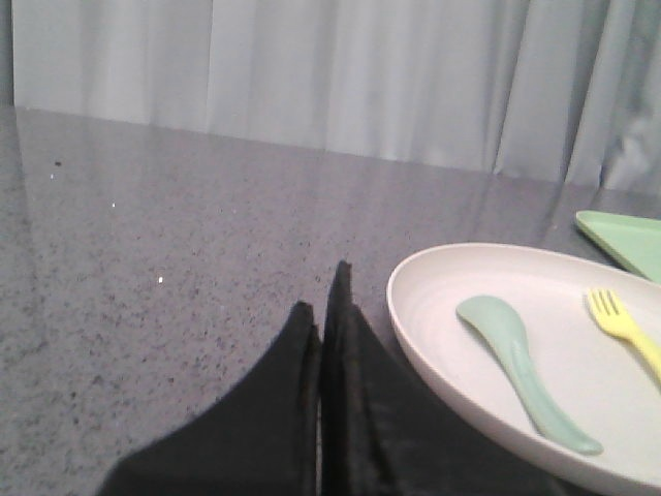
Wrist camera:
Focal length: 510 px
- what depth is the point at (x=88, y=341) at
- 26.9 cm
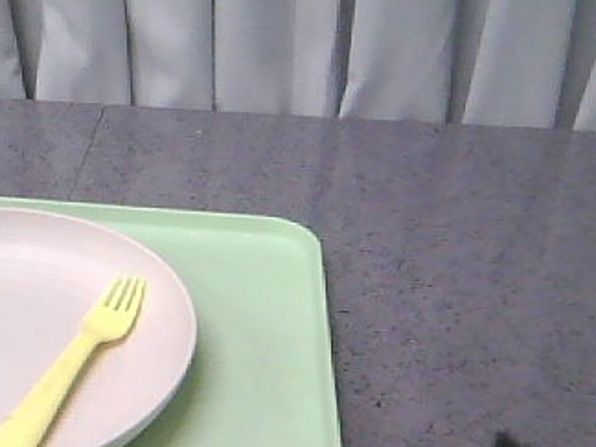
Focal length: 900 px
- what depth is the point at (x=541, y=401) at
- 46.8 cm
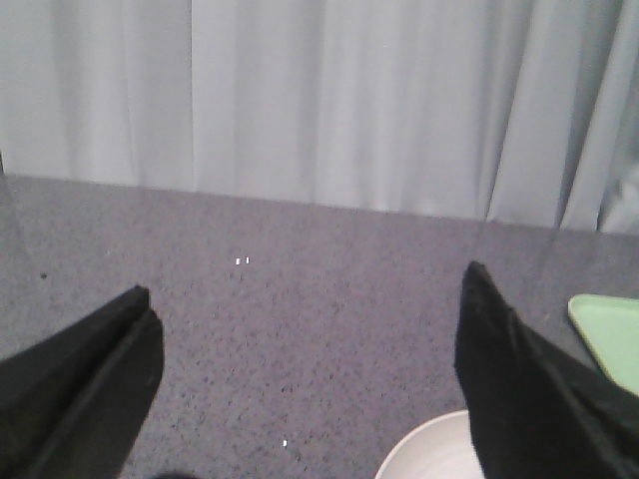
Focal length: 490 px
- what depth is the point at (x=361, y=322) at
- 50.1 cm
